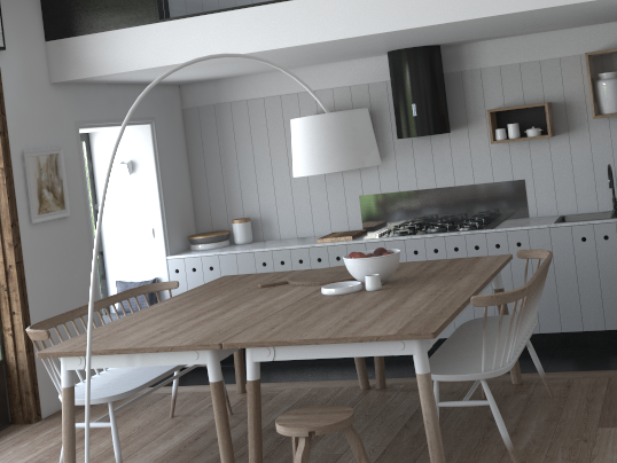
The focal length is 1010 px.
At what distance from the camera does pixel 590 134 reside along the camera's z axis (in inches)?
297

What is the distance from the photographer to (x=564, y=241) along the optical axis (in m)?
7.16

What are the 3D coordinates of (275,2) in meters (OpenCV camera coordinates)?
(-0.21, -1.43, 6.26)

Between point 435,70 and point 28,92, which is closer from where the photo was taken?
point 28,92

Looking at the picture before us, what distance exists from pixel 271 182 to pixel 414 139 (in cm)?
129

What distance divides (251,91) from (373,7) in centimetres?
256

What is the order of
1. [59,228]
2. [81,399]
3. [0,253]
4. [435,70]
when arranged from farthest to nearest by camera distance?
1. [435,70]
2. [59,228]
3. [0,253]
4. [81,399]

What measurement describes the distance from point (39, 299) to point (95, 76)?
4.96 feet

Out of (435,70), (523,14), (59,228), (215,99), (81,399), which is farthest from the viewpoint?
(215,99)

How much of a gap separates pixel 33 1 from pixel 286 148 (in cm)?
249

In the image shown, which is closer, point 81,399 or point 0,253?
point 81,399

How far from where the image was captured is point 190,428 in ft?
19.6

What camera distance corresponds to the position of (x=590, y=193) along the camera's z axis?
761cm

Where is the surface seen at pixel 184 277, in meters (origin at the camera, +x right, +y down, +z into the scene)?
(-0.99, 0.37, 8.24)

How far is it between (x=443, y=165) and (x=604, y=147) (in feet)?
4.09

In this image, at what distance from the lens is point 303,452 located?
13.4ft

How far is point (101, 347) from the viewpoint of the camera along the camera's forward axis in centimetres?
465

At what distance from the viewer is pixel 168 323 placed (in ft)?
16.6

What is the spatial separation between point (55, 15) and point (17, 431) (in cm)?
271

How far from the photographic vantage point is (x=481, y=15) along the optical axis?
5.84 metres

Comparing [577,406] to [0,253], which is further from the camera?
[0,253]

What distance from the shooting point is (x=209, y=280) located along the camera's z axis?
8.16 meters

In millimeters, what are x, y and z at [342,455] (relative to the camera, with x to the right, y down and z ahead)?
(173, 1096, 5115)
